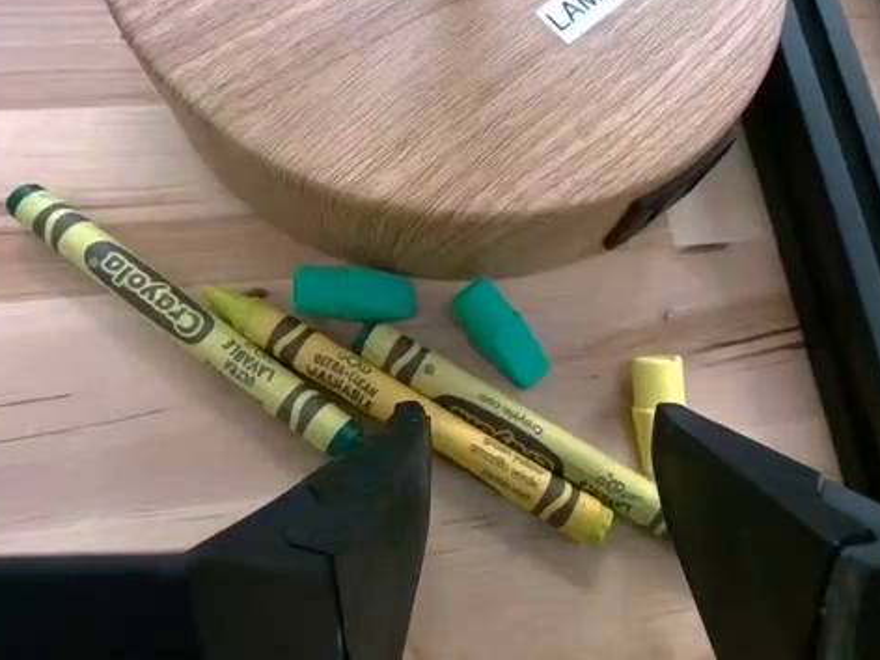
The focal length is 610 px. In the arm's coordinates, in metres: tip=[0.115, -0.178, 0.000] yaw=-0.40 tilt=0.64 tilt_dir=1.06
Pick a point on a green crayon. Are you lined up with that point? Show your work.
Green crayon: at (122, 269)
Where the gripper would land if it went straight down: (539, 434)
Gap right in the picture ≈ -0.085 m
Gap up in the picture ≈ 0.031 m
Picture right, in the arm's axes = (cos(yaw), sin(yaw)) = (cos(-0.40), sin(-0.40)) = (0.921, -0.389)
Picture up, in the arm's axes = (-sin(yaw), cos(yaw)) = (0.389, 0.921)
Move = gap right × picture right + gap up × picture up = -0.085 × (0.921, -0.389) + 0.031 × (0.389, 0.921) = (-0.066, 0.062) m
Goal = tip + move = (0.115, -0.178) + (-0.066, 0.062) = (0.049, -0.116) m
Length of the move = √((-0.066)² + 0.062²) = 0.091 m
Lined up (within 0.02 m)? 0.091 ≥ 0.02, so no
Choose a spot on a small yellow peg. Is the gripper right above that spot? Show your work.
Small yellow peg: at (659, 379)
Where the gripper would land if it went straight down: (539, 434)
Gap right in the picture ≈ 0.024 m
Gap up in the picture ≈ 0.011 m
Picture right, in the arm's axes = (cos(yaw), sin(yaw)) = (cos(-0.40), sin(-0.40)) = (0.921, -0.389)
Picture up, in the arm's axes = (-sin(yaw), cos(yaw)) = (0.389, 0.921)
Move = gap right × picture right + gap up × picture up = 0.024 × (0.921, -0.389) + 0.011 × (0.389, 0.921) = (0.026, 0.001) m
Goal = tip + move = (0.115, -0.178) + (0.026, 0.001) = (0.141, -0.177) m
Length of the move = √(0.026² + 0.001²) = 0.026 m
Lined up (within 0.02 m)? 0.026 ≥ 0.02, so no
